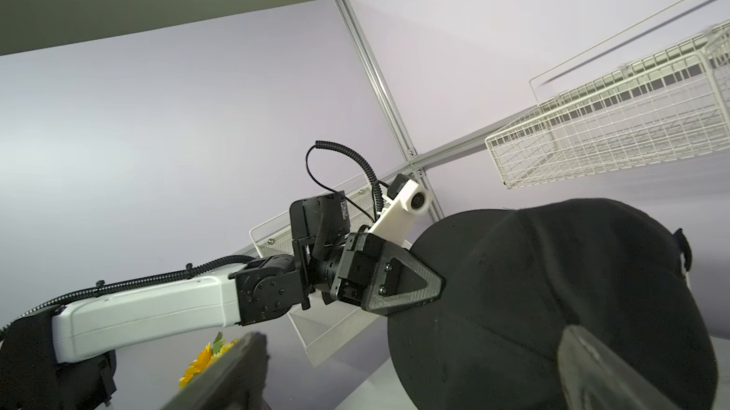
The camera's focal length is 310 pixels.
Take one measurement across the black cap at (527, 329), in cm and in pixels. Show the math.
Physical span ≈ 22.8 cm
Edges: (389, 345), (698, 311)
Apparent span = √((698 − 389)² + (345 − 311)²) = 311 px
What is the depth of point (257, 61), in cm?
81.9
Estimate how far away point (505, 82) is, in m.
0.60
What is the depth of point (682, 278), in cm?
16.6
